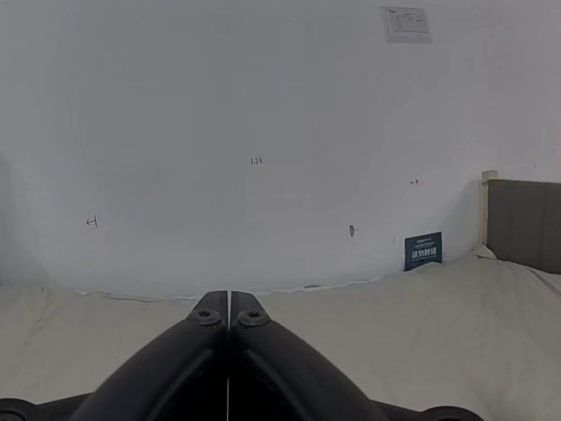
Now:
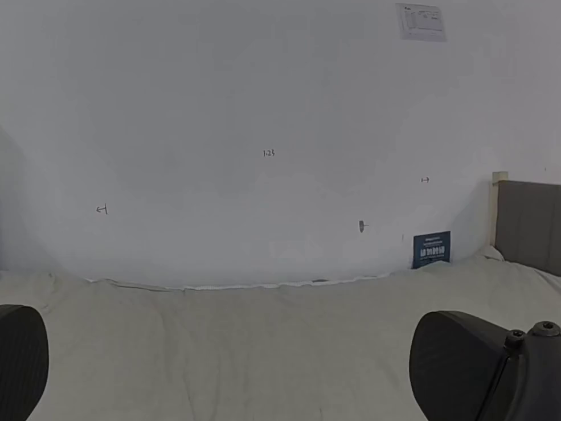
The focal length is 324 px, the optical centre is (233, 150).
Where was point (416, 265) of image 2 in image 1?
[408, 267]
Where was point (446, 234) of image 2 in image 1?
[437, 235]
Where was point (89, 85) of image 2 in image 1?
[76, 97]
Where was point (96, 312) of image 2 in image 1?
[89, 325]
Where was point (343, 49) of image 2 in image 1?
[328, 55]
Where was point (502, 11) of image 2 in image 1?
[487, 10]
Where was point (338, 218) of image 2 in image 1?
[328, 223]
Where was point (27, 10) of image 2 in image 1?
[12, 23]
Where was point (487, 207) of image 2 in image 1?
[478, 206]
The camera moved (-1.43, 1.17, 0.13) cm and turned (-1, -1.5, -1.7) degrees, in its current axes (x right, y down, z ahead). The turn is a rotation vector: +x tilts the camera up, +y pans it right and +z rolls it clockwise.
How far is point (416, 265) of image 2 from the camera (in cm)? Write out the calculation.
Same point in image 1: (408, 267)
Lens distortion: too large to triangulate
Depth ≈ 109.2 cm
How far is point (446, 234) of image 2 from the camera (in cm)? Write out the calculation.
Same point in image 1: (437, 235)
Lens distortion: too large to triangulate
Depth ≈ 109.1 cm
